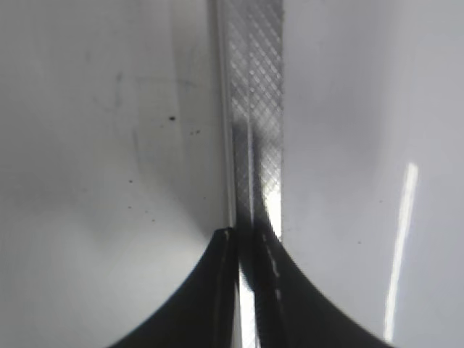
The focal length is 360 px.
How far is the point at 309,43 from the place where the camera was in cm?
10.3

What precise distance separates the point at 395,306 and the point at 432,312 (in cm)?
1.9

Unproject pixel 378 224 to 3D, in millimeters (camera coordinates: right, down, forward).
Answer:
(52, 22, 129)

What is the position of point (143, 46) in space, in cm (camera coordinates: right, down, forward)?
(-2.4, -3.2, 9.7)

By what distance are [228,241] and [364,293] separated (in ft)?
0.219

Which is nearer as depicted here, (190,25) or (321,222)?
(190,25)

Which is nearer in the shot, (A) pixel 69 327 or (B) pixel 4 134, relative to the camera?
(B) pixel 4 134

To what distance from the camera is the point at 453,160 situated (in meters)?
0.125

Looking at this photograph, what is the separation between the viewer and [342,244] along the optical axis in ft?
0.423

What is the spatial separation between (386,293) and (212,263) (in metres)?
0.084

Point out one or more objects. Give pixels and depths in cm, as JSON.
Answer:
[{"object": "metal frame strip", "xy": [254, 109], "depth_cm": 10.4}]

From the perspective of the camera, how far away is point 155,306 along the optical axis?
12.5 cm

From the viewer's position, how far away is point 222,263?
0.306 feet

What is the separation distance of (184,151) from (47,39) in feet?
0.153

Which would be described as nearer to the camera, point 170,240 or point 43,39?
point 43,39

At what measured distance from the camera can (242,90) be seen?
0.101 metres

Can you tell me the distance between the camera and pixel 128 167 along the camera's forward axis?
0.108 m

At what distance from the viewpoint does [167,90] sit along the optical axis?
102 mm
